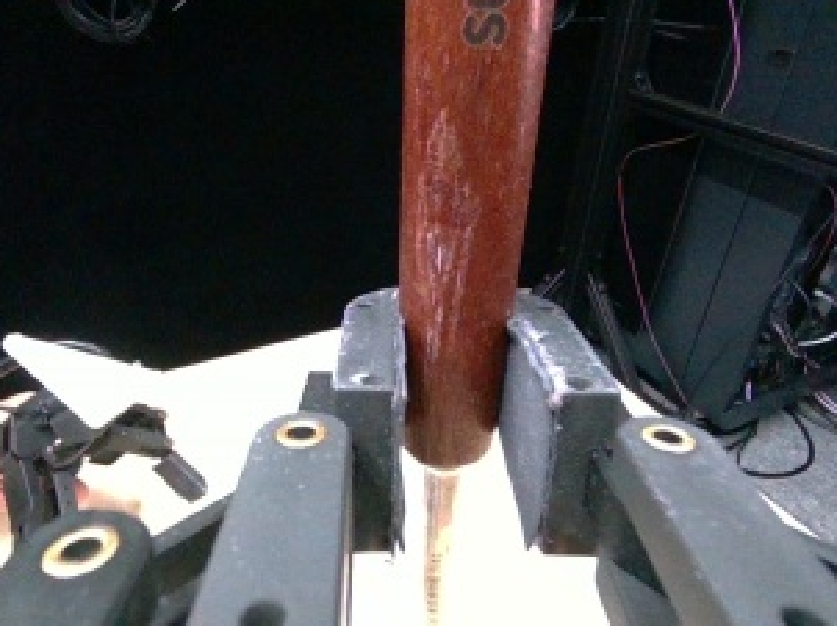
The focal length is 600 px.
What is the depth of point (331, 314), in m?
1.33
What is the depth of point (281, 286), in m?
1.23
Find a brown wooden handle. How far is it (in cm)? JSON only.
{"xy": [478, 1], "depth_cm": 6.9}
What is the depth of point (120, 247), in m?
1.04
